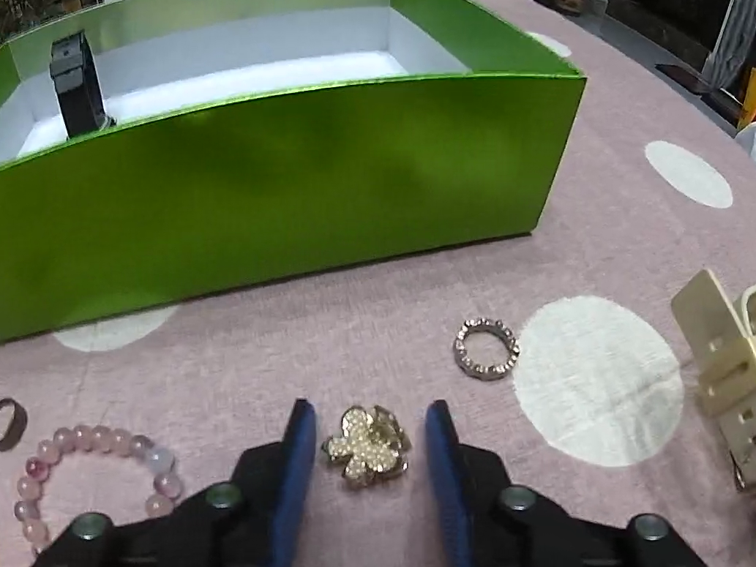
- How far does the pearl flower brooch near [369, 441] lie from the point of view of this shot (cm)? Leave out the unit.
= 11.7
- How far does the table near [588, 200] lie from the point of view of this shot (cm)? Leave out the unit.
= 20.2
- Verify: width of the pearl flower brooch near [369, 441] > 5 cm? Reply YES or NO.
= NO
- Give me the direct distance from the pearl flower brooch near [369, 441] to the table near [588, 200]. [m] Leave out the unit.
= 0.164
